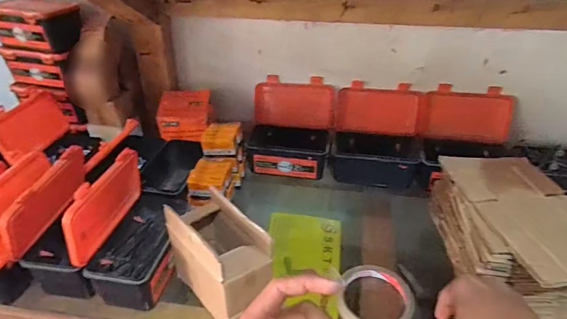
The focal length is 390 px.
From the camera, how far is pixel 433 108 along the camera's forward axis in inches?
26.88

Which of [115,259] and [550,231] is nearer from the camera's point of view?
[550,231]

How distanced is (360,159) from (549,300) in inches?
12.49

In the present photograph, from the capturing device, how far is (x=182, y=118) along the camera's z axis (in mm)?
678

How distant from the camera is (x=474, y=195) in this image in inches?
18.38

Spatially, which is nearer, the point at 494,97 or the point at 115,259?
the point at 115,259

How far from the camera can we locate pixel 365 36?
0.652m

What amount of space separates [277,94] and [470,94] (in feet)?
1.097

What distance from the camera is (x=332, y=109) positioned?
0.710 meters

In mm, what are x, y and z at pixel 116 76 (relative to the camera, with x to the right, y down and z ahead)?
(-290, -144, 682)

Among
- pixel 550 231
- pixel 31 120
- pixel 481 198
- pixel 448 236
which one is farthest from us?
pixel 31 120

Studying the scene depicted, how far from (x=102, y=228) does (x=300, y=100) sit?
1.305 ft

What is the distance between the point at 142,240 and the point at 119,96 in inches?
11.96

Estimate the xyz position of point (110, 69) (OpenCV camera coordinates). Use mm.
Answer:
(-296, -153, 671)

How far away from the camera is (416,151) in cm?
67.5

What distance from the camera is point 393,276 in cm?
49.6

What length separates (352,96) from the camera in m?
0.699

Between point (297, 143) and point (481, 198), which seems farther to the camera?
point (297, 143)

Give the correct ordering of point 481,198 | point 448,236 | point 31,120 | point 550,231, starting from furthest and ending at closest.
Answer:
point 31,120 → point 448,236 → point 481,198 → point 550,231

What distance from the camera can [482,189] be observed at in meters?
0.472

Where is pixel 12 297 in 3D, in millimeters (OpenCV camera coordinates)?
(-329, 167, 478)

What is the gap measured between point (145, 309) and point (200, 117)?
328 mm

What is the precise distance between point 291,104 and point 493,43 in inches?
13.45
